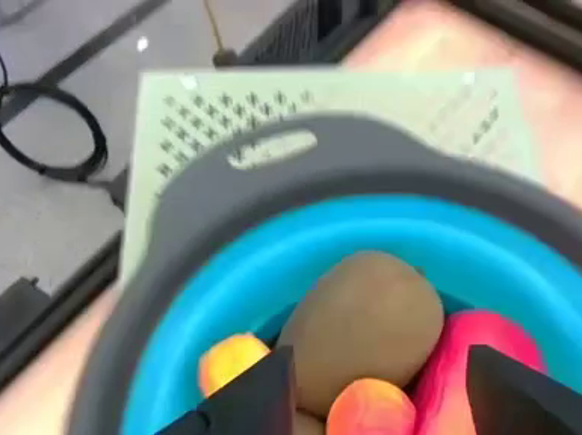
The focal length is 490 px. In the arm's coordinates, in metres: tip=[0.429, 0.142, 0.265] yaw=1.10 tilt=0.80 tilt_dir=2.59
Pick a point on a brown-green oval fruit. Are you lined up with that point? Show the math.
Brown-green oval fruit: pixel (362, 331)
Going straight down, the gripper lands at: (351, 409)
Error right in the picture ≈ 0.004 m
Error up in the picture ≈ 0.027 m
Picture right, in the arm's axes = (cos(yaw), sin(yaw)) = (cos(1.10), sin(1.10)) = (0.454, 0.891)
Picture up, in the arm's axes = (-sin(yaw), cos(yaw)) = (-0.891, 0.454)
Move = error right × picture right + error up × picture up = 0.004 × (0.454, 0.891) + 0.027 × (-0.891, 0.454) = (-0.022, 0.016) m
Goal = tip + move = (0.429, 0.142) + (-0.022, 0.016) = (0.407, 0.158) m
Distance to move = √((-0.022)² + 0.016²) = 0.027 m
Lined up (within 0.02 m)? 0.027 ≥ 0.02, so no
